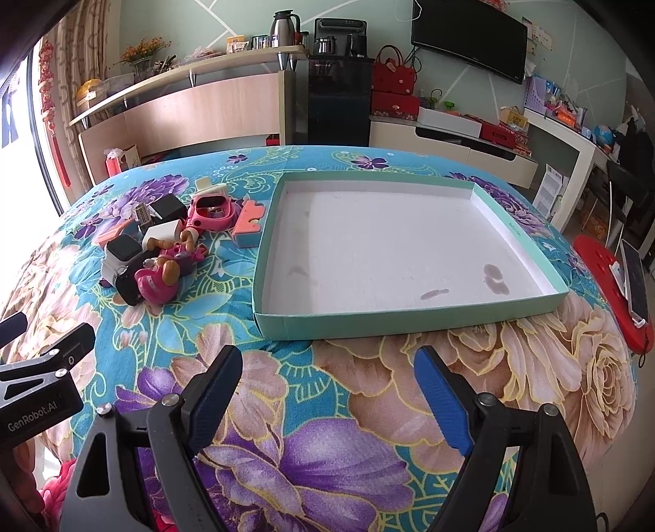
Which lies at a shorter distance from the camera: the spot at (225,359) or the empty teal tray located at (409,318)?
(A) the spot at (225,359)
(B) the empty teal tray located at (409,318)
A
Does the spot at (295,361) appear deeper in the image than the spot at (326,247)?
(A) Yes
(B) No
B
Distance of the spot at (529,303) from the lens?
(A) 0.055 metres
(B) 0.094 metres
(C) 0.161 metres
C
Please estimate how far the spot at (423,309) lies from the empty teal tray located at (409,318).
0.011 metres
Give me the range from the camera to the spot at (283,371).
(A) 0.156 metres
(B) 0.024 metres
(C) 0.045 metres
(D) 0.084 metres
A
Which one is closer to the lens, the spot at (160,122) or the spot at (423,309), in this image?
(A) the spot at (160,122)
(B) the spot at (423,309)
B
